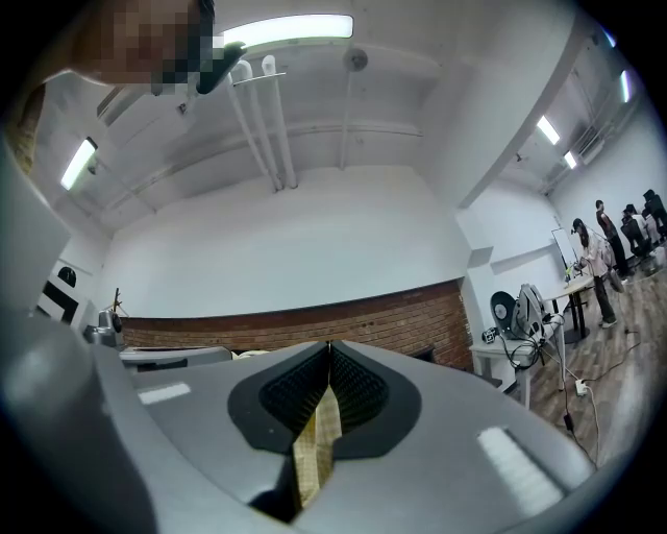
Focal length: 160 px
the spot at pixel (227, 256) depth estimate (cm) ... 141
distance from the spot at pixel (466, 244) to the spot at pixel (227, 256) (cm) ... 239
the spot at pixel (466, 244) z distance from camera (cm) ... 129
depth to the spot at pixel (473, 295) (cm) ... 128
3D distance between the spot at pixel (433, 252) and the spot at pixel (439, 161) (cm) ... 112
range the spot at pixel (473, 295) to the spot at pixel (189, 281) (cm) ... 294
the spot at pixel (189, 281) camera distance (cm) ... 131
